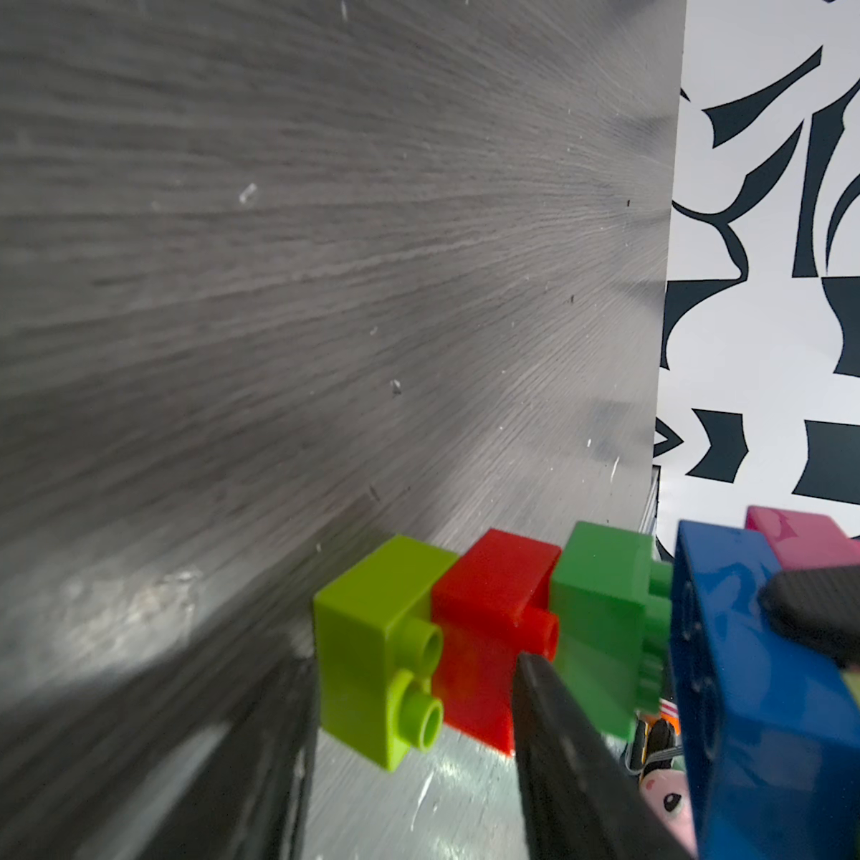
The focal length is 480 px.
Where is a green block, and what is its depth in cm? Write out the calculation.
Location: (380, 643)
Opposite edges: (316, 646), (439, 657)
Apparent span = √((439 − 316)² + (657 − 646)²) = 123 px
Physical span ≈ 2.4 cm
Depth = focal length × physical span ÷ apparent span = 480 × 2.4 ÷ 123 = 9.4 cm
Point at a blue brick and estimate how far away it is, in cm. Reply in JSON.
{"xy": [782, 750], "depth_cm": 7.0}
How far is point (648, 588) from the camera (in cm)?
10.6
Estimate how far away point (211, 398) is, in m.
0.07
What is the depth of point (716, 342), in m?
0.62
